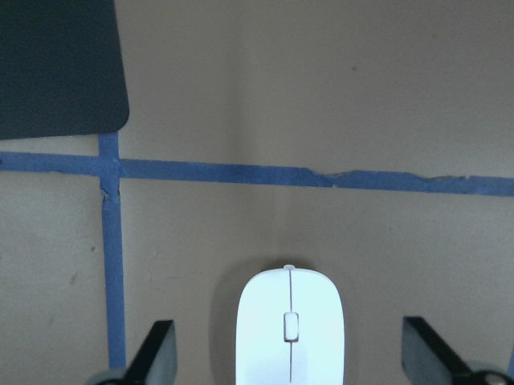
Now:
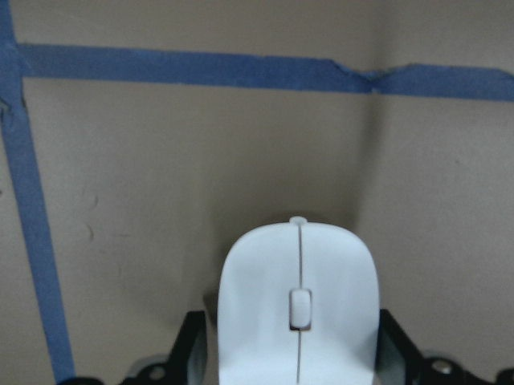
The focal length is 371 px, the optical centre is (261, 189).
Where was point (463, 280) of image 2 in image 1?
[405, 310]
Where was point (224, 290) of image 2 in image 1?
[240, 314]
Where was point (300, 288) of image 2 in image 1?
[291, 312]
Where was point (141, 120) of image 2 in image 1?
[190, 203]
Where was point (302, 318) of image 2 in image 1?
[292, 333]
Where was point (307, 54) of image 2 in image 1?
[292, 165]
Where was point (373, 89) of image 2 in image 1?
[333, 185]
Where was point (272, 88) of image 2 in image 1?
[271, 184]
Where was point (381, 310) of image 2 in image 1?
[348, 331]
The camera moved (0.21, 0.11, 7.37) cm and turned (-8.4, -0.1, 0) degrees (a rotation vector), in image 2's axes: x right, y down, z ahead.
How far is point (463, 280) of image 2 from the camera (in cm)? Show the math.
Same point in image 1: (405, 310)
Lens distortion: small
With the camera's turn undone = (405, 310) rotated by (8.4, 0.1, 0) degrees = (401, 252)
Parallax in x = 401 - 463 = -62 px
Pixels from centre = 401 - 261 = 140 px
Depth = (focal length * move right - pixels from centre * move ahead) / parallax = (371 * 0.21 - 140 * 7.37) / (-62) = (77.91 - 1031.8) / (-62) = -953.89 / (-62) = 15.4 cm
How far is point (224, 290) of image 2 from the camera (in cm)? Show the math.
Same point in image 1: (240, 314)
Lens distortion: small
With the camera's turn undone = (240, 314) rotated by (8.4, 0.1, 0) degrees = (241, 256)
Parallax in y = 256 - 290 = -34 px
Pixels from centre = 256 - 189 = 67 px
Depth = (focal length * move down - pixels from centre * move ahead) / parallax = (371 * 0.11 - 67 * 7.37) / (-34) = (40.81 - 493.79) / (-34) = -452.98 / (-34) = 13.3 cm
